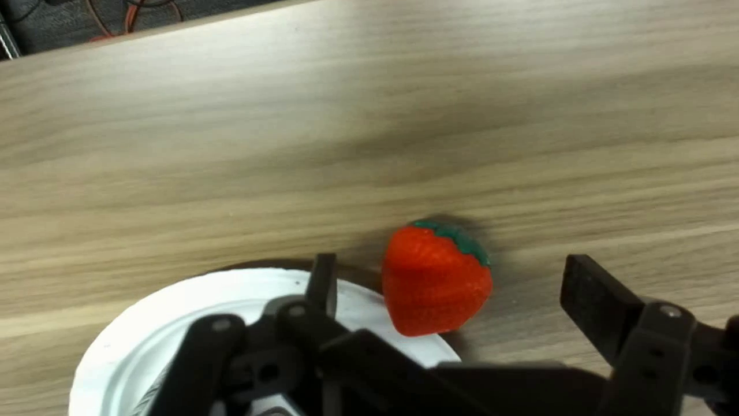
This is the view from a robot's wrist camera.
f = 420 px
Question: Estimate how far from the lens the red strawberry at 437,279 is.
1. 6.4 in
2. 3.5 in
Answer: 1. 6.4 in

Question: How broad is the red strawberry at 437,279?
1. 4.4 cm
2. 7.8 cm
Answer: 1. 4.4 cm

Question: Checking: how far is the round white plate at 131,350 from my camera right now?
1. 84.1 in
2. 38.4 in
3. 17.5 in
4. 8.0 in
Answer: 4. 8.0 in

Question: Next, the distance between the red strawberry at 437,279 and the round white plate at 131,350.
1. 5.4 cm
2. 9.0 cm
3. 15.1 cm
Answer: 3. 15.1 cm

